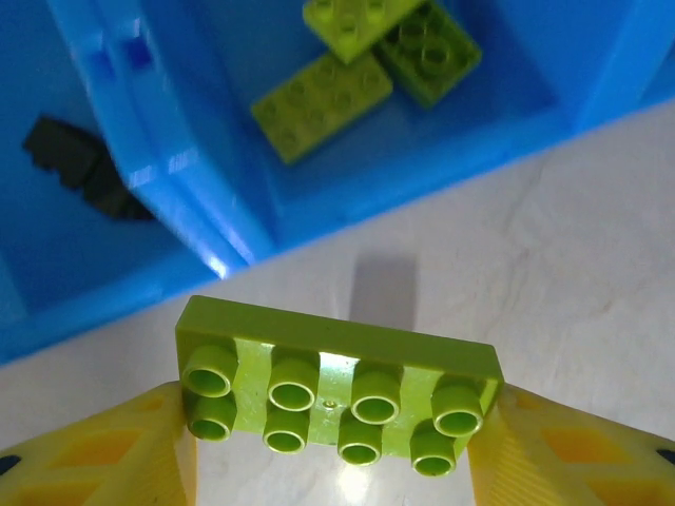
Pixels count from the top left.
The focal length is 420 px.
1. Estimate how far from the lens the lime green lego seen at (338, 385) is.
Somewhere near 82 mm.
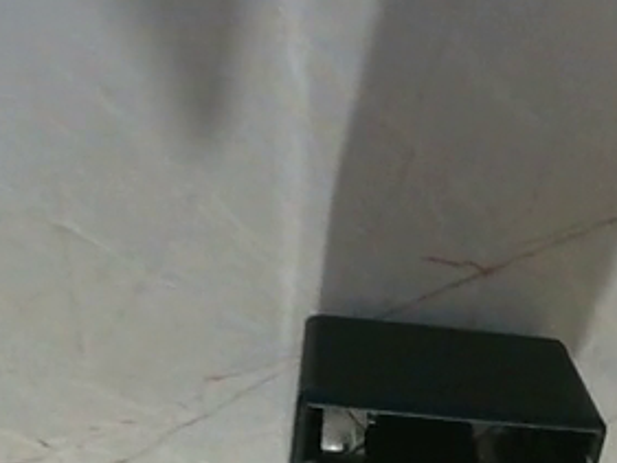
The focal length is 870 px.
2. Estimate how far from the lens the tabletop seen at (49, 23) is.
Somewhere near 98 mm.
